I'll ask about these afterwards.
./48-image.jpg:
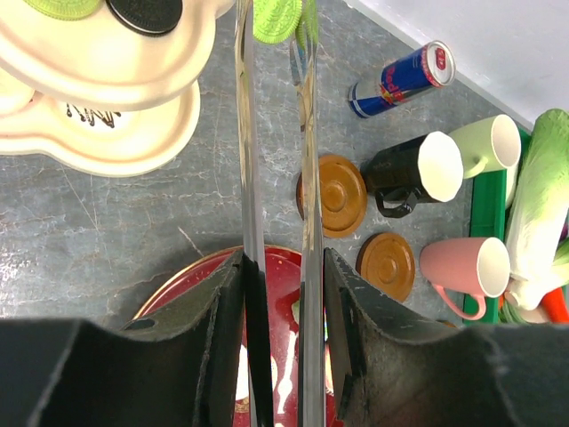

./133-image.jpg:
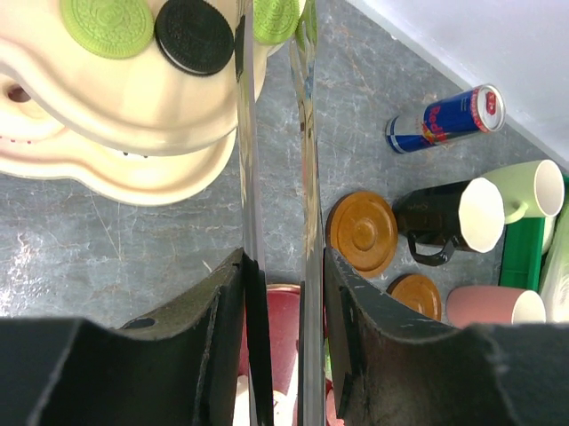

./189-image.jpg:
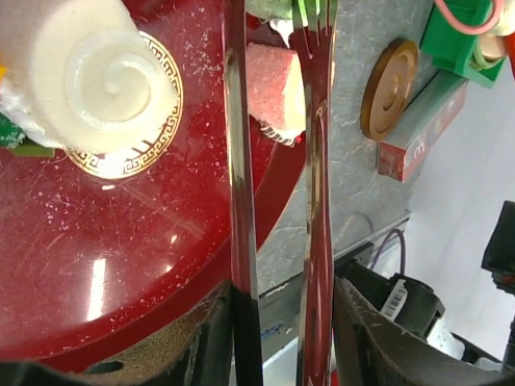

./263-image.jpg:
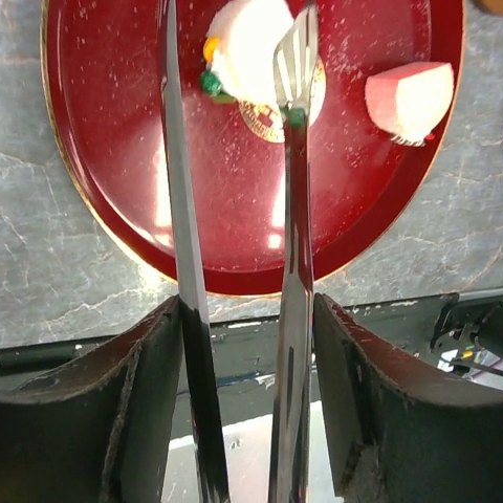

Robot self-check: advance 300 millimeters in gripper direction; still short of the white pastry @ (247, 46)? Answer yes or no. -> no
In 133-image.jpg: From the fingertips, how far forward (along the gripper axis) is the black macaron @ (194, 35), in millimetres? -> about 132 millimeters
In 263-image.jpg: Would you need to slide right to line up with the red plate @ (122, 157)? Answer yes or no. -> no
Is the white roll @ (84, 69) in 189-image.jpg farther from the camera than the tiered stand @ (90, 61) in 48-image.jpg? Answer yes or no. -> no
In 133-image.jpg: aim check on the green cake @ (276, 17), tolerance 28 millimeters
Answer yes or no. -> no
